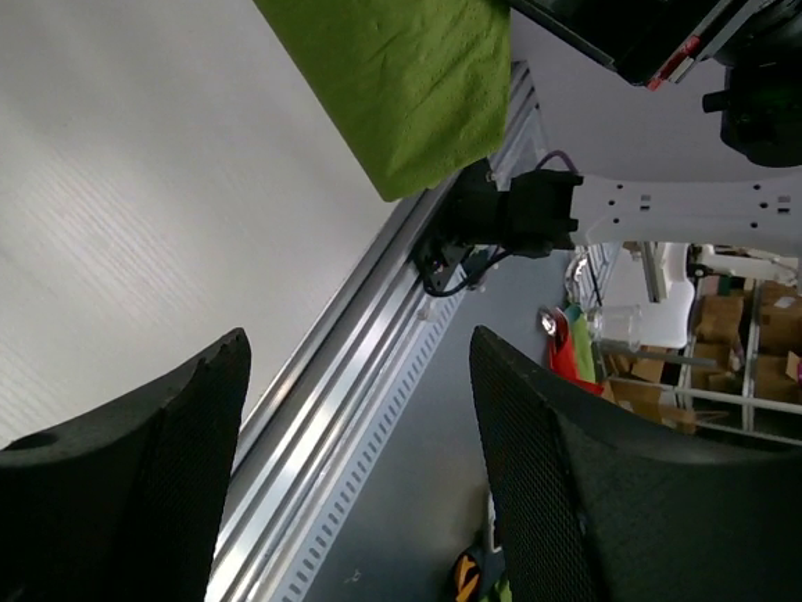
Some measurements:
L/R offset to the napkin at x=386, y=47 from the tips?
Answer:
1.0 centimeters right
